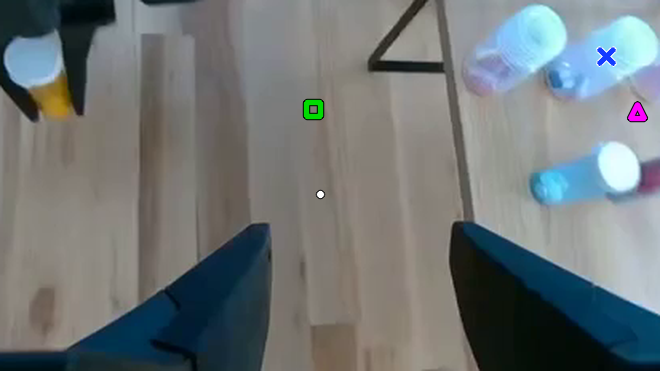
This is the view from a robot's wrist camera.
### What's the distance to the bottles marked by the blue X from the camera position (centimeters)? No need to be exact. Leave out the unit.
30

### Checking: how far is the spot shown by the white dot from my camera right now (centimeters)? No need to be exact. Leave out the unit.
44

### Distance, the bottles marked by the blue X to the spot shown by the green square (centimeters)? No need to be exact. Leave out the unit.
23

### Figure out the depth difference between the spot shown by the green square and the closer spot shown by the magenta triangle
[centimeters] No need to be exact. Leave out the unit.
9

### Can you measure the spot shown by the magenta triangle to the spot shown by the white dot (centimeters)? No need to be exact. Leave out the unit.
25

